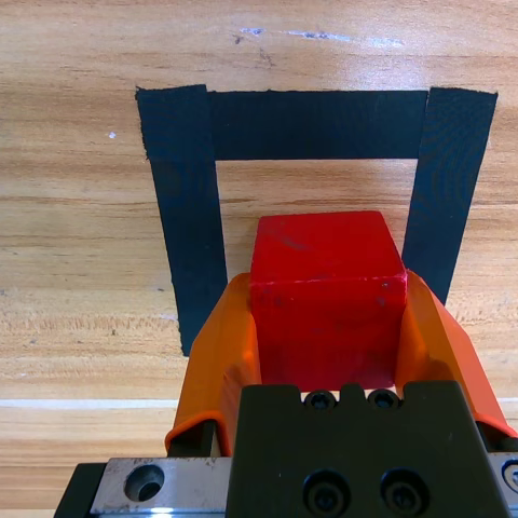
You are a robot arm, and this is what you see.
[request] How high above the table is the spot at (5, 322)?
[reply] Its height is 0.0cm.
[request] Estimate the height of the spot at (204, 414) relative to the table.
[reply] It's 7.1cm up.
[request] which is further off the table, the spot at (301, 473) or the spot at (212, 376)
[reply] The spot at (301, 473) is higher.
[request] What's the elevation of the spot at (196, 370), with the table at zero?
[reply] It's 5.7cm up.
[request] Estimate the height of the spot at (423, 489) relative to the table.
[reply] It's 9.3cm up.
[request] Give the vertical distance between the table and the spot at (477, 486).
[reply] Its height is 9.4cm.
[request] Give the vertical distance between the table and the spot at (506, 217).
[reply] Its height is 0.0cm.
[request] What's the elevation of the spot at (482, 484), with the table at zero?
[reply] Its height is 9.3cm.
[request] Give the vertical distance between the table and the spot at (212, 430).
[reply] Its height is 7.3cm.
